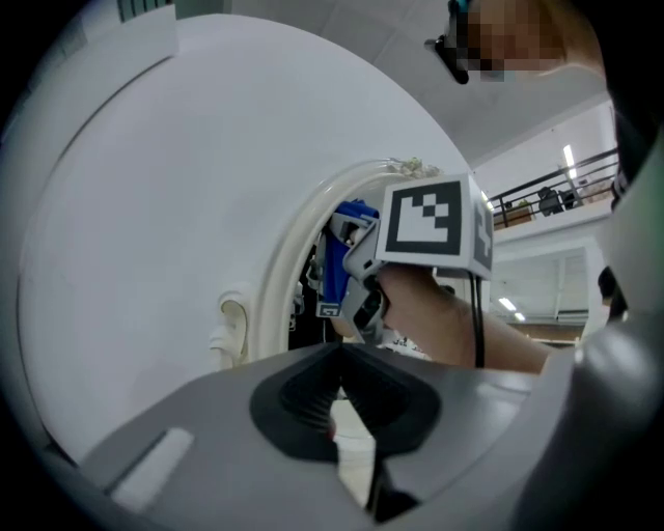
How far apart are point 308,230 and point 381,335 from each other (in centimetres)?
15.8

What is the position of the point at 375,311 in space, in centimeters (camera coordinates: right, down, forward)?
(4.0, 4.7, 15.3)

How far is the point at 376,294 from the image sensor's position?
14.7 cm

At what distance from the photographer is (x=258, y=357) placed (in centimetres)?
16.5

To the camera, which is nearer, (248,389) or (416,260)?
(248,389)

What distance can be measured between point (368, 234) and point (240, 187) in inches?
8.76

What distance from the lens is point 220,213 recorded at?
7.92 inches

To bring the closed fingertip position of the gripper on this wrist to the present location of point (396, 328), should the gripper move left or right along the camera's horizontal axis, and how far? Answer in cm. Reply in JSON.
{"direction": "right", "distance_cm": 5.3}

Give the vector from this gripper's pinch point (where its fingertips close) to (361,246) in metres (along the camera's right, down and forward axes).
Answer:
(0.015, -0.070, 0.026)

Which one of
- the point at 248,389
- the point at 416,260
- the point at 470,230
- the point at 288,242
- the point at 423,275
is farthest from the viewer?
the point at 288,242

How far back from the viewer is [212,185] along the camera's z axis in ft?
0.648

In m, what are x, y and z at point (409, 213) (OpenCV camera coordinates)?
(0.052, -0.037, 0.101)

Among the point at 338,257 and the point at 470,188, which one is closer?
the point at 470,188

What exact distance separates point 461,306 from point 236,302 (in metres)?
0.227

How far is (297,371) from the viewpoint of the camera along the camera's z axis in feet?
0.221

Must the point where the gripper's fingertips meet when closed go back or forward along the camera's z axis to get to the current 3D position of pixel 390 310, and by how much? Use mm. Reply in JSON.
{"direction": "forward", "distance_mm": 34}

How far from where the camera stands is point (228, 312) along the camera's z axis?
0.550 feet

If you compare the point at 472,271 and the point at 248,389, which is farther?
the point at 472,271

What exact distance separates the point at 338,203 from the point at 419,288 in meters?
0.172

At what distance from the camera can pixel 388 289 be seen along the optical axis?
0.440ft

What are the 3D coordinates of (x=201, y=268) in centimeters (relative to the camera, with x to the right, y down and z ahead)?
(-19.3, 0.4, 18.6)

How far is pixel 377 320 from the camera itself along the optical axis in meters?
0.153

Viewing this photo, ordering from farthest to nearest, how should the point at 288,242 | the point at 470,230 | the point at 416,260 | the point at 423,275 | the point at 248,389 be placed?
the point at 288,242 > the point at 423,275 > the point at 416,260 > the point at 470,230 > the point at 248,389

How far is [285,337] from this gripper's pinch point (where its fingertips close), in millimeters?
108

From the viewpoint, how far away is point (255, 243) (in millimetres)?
213

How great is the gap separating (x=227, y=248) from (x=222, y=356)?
147mm

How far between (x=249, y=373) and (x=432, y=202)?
0.469 feet
